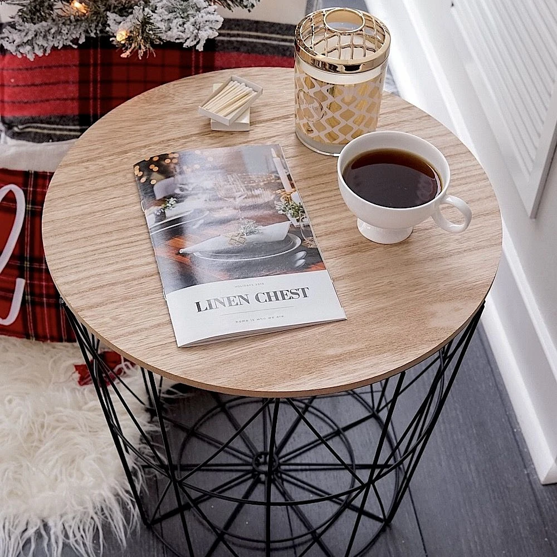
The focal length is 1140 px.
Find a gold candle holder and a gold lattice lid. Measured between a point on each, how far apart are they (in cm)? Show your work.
Gold candle holder: at (338, 77), depth ≈ 97.2 cm
Gold lattice lid: at (342, 40), depth ≈ 100.6 cm
Offset in the image plane ≈ 3.9 cm
Depth offset = 100.6 − 97.2 = 3.4 cm
Total distance = √(offset in the image plane² + depth offset²) = √(3.9² + 3.4²) = 5.2 cm
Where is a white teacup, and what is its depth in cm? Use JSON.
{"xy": [404, 217], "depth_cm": 91.2}
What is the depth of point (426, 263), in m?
0.942
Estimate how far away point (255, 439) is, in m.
1.251
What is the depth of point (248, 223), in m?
0.962
